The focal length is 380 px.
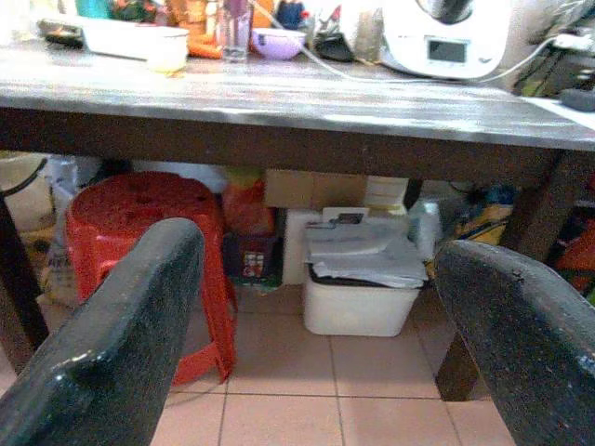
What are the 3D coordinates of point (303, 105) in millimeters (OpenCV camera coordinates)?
(3, -173, 562)

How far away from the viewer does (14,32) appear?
98.3 cm

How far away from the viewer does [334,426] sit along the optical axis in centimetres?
87.9

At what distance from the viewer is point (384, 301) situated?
99.5 cm

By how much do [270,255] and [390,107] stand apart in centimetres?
70.9

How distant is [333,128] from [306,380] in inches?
27.70

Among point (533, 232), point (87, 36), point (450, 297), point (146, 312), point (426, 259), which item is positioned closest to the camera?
point (146, 312)

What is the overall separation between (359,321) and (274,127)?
0.69 m

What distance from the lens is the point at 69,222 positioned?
2.351 feet

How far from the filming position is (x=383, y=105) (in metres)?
0.61

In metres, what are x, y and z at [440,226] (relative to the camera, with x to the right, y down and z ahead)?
(0.423, 0.015, 1.146)

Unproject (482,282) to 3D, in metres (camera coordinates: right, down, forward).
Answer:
(0.040, 0.014, 0.084)

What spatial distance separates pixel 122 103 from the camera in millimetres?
493

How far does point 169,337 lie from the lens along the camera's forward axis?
7.7 cm

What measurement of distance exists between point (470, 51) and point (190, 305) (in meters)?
0.96

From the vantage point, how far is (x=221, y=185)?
46.07 inches

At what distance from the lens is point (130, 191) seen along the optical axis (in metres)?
0.81

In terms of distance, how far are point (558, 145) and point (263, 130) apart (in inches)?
16.98

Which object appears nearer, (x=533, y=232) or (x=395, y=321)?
(x=533, y=232)

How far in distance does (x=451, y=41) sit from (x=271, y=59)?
1.368 feet

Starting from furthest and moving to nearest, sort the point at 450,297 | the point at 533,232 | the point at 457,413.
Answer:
the point at 457,413 → the point at 533,232 → the point at 450,297

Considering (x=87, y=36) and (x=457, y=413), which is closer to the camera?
(x=87, y=36)

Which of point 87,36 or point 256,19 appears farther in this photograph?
point 256,19
